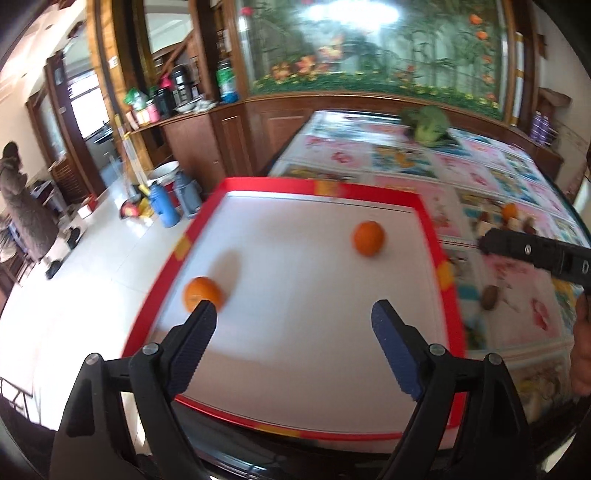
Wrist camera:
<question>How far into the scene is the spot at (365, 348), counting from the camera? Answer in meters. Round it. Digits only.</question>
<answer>0.16</answer>
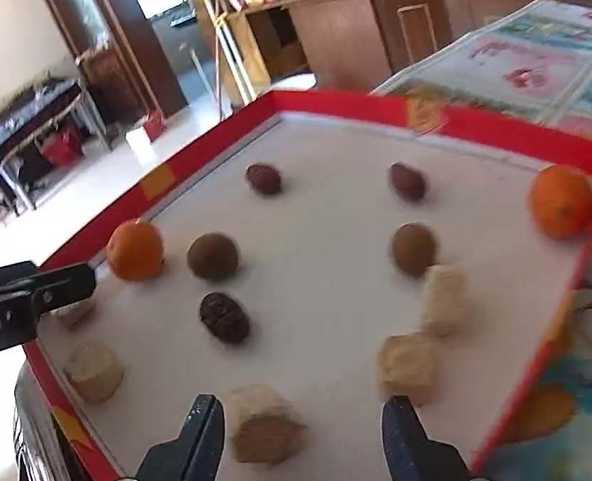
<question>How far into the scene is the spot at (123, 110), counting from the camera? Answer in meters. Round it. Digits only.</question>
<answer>3.89</answer>
